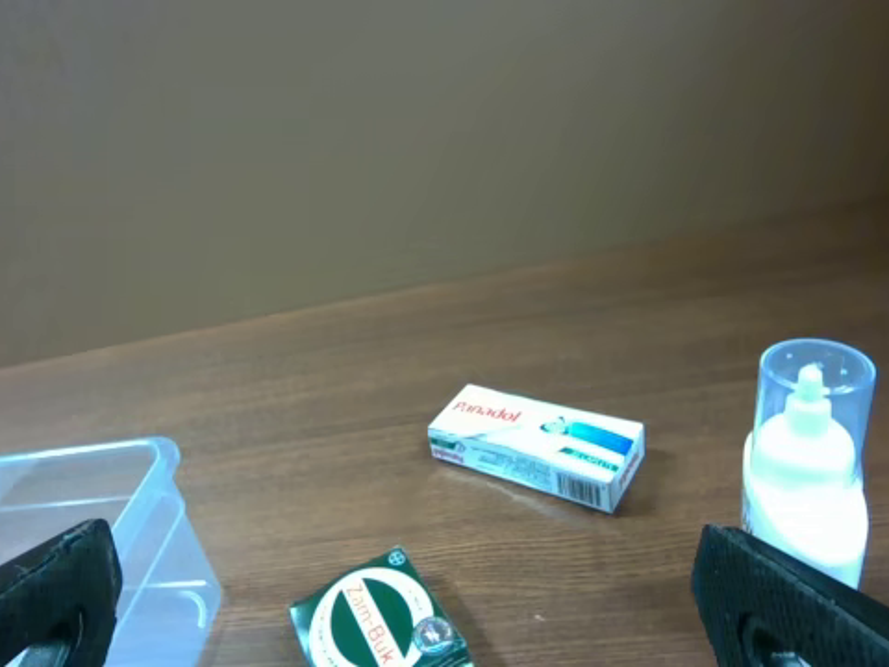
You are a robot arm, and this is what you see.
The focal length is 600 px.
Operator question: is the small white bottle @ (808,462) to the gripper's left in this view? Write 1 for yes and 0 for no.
0
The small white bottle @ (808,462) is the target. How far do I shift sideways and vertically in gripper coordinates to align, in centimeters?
Right 11.5 centimeters, down 3.8 centimeters.
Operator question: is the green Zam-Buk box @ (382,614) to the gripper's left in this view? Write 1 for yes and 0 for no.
1
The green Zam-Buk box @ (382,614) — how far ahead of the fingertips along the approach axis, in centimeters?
11.6 centimeters.
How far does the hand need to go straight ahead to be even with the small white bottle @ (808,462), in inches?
2.9 inches.
